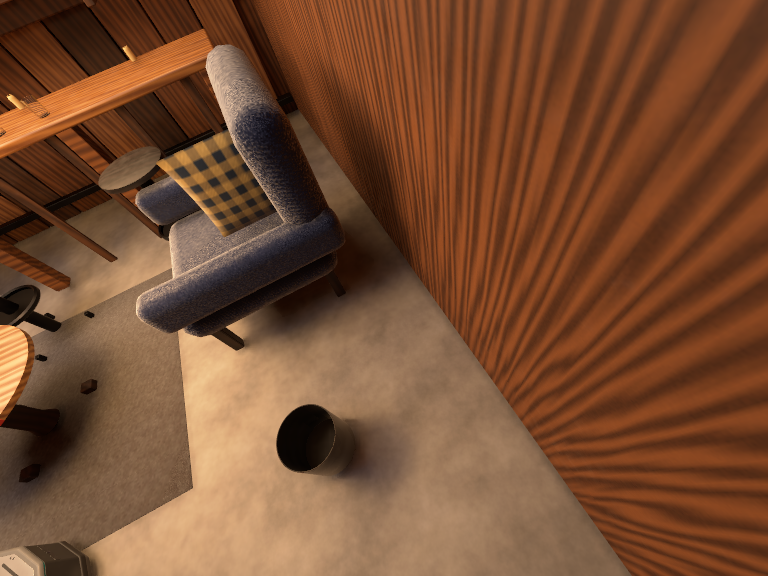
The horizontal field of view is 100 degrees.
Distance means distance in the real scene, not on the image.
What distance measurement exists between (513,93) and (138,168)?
81.16 inches

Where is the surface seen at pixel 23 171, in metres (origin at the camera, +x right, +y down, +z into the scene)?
(-3.113, -1.006, 2.785)

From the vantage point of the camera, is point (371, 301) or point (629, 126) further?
point (371, 301)

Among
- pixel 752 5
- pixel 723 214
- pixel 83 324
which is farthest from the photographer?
pixel 83 324

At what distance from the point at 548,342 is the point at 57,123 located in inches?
107.45

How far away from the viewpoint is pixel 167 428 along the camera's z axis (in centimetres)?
179.1

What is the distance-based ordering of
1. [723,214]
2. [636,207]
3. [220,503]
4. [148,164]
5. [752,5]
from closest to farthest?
[752,5] < [723,214] < [636,207] < [220,503] < [148,164]

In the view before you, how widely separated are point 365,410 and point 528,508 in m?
0.801

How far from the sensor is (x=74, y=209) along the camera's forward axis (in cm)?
315.4

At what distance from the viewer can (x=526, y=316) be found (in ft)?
2.993

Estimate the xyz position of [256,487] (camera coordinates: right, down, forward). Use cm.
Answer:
(-61.0, 95.5, 154.4)

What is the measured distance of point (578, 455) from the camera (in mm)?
1056

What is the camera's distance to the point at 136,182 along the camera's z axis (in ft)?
5.826

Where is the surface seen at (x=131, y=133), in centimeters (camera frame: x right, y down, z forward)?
(-228.9, -140.0, 292.4)

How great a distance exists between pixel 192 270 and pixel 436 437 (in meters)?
1.337

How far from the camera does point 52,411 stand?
1.951 m

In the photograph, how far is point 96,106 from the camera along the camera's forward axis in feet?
6.110

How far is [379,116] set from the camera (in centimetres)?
122.4

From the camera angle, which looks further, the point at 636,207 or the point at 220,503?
the point at 220,503

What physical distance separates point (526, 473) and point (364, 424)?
74.6 cm

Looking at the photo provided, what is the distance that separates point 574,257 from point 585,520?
4.012 ft

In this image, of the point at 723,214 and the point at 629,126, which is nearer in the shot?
the point at 723,214

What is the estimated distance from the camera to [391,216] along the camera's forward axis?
73.52 inches
